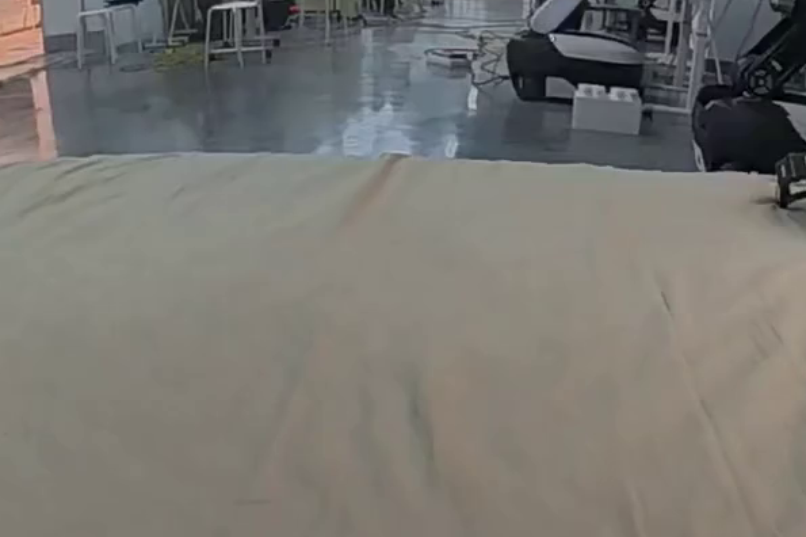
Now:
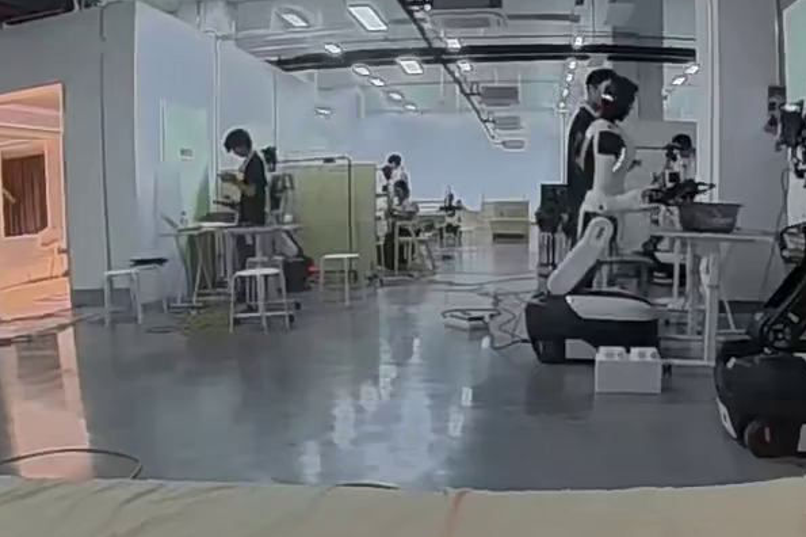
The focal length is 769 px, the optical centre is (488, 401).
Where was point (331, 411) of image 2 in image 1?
[301, 137]
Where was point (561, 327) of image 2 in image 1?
[542, 65]
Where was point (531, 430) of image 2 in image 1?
[502, 160]
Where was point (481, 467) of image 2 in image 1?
hidden
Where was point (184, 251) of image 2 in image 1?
out of view
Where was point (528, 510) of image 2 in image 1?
[463, 172]
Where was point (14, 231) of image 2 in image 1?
out of view
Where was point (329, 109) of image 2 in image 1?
out of view
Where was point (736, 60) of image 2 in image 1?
out of view
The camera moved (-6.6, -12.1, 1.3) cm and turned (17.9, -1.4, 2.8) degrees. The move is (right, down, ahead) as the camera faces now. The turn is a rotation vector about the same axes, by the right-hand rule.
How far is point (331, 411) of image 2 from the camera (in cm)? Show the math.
Match in image 1: (301, 137)
Lens distortion: too large to triangulate
Depth by eye ≈ 335.9 cm
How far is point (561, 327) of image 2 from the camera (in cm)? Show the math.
Match in image 1: (542, 65)
Lens distortion: too large to triangulate
Depth by eye ≈ 401.3 cm
